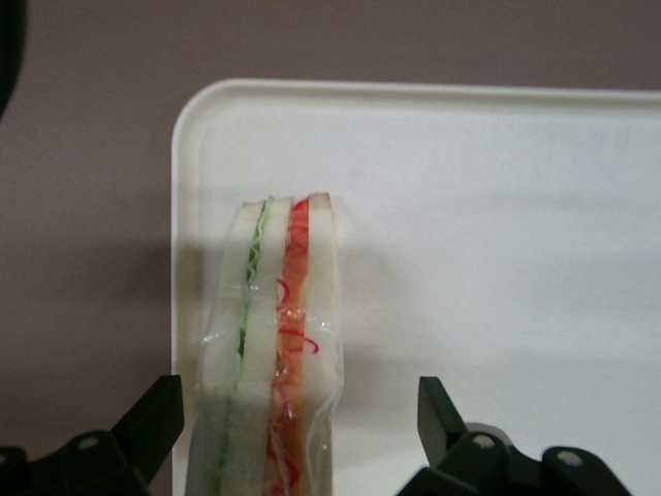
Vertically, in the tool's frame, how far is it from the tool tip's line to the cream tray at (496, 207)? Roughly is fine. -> Up 68mm
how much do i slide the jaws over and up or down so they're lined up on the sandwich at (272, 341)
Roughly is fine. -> Left 11mm / up 22mm
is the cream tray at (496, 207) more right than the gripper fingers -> Yep
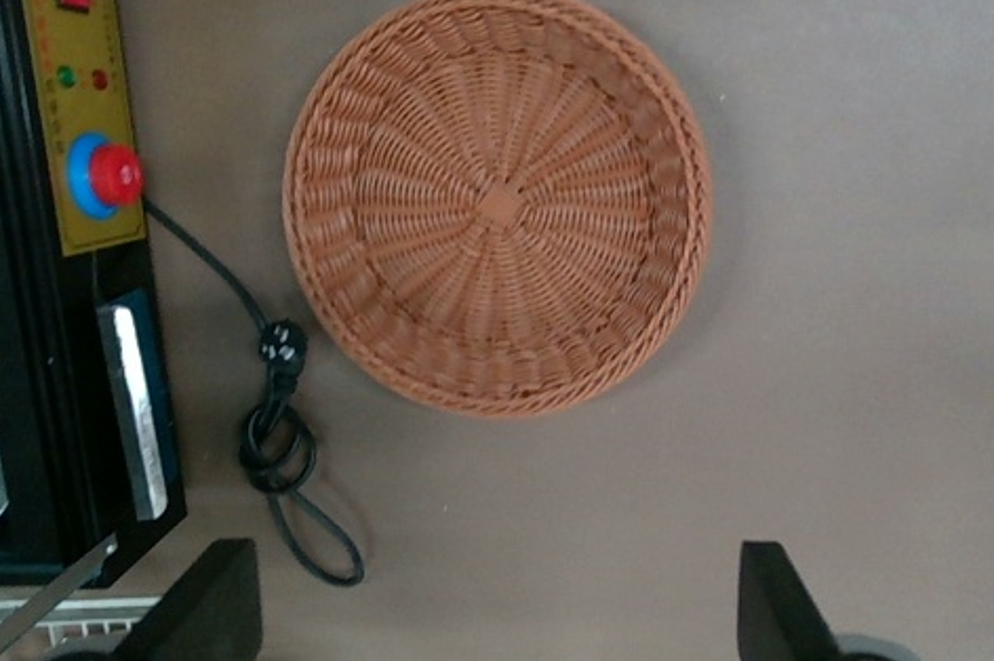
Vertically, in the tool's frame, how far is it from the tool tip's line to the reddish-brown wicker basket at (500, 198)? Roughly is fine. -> Up 48mm
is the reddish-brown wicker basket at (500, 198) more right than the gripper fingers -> Nope
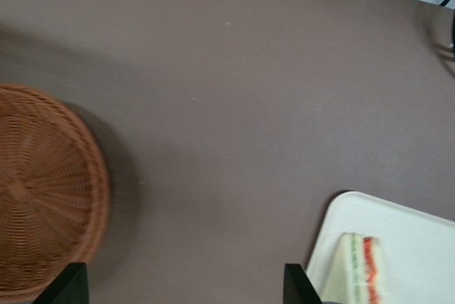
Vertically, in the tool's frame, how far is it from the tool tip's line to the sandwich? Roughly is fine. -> Down 142mm
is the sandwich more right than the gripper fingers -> Yep
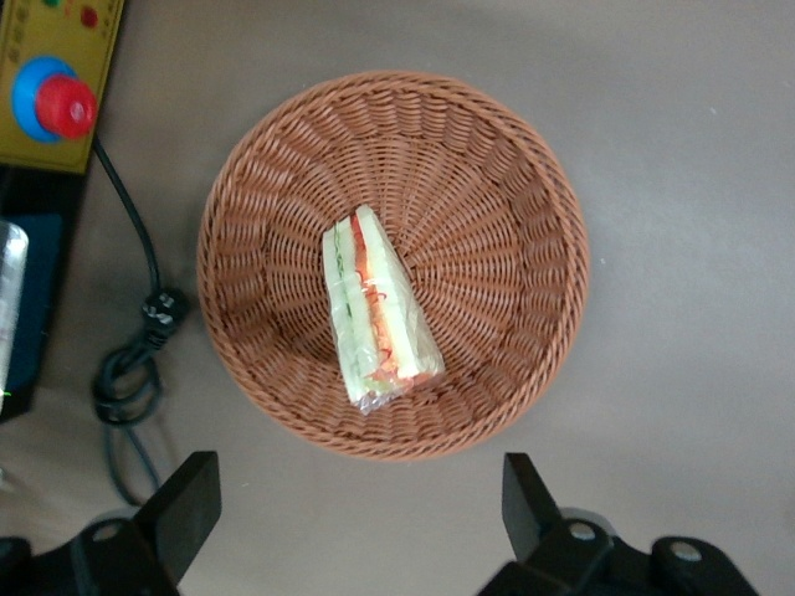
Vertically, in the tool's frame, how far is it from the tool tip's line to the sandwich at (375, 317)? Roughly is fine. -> Up 18mm
